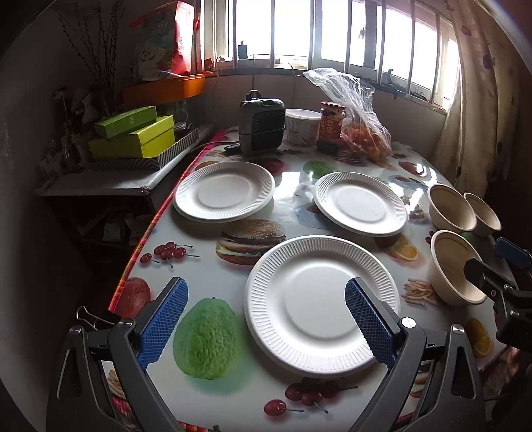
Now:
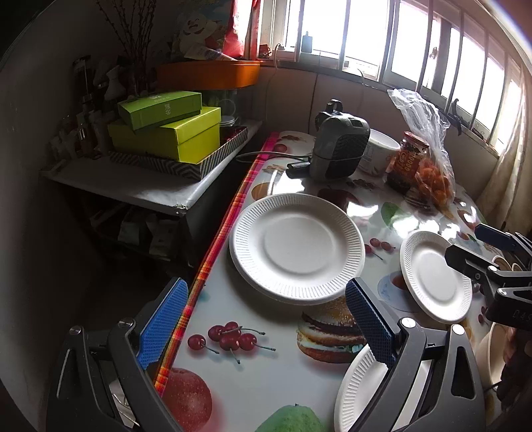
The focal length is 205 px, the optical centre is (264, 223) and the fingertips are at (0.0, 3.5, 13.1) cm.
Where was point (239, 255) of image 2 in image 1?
[178, 203]
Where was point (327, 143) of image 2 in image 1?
[246, 122]
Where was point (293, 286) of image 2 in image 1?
[215, 214]
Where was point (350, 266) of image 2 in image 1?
[261, 198]
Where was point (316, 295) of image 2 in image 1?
[230, 216]
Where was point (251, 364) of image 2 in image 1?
[180, 267]
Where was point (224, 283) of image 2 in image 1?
[169, 222]
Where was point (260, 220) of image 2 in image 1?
[196, 182]
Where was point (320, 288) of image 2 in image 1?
[234, 213]
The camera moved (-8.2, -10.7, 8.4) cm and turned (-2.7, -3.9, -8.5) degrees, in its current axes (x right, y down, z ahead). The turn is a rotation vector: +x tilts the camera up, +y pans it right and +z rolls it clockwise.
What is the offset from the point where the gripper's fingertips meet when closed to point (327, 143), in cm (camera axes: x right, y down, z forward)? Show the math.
Match in image 1: (246, 122)
Lens distortion: too large to triangulate
Estimated depth ≈ 30.5 cm
Right of the camera ≈ 10.1 cm
Down from the camera ≈ -13.1 cm
From the fingertips = (right, down, depth) − fingertips = (10.1, -13.1, 30.5) − (0.0, 3.5, 13.1) = (10.1, -16.6, 17.4) cm
Is that point where the fingertips would close? no
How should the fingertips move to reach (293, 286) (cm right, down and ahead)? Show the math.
Match in image 1: (215, 214)
Lens distortion: small
With the camera's turn undone = (215, 214) rotated by (2.7, 3.9, 8.5) degrees = (232, 198)
Shift in y = 198 − 286 = -88 px
Pixels from centre = 198 − 223 = -25 px
Depth = (focal length × move down − pixels from centre × move ahead) / shift = (205 × (-10.7) − (-25) × 8.4) / (-88) = (-2193.5 − (-210)) / (-88) = -1983.5 / (-88) = 22.5 cm
Right of the camera ≈ 3.2 cm
Down from the camera ≈ 7.2 cm
From the fingertips = (right, down, depth) − fingertips = (3.2, 7.2, 22.5) − (0.0, 3.5, 13.1) = (3.2, 3.7, 9.4) cm
Is that point where the fingertips would close? no
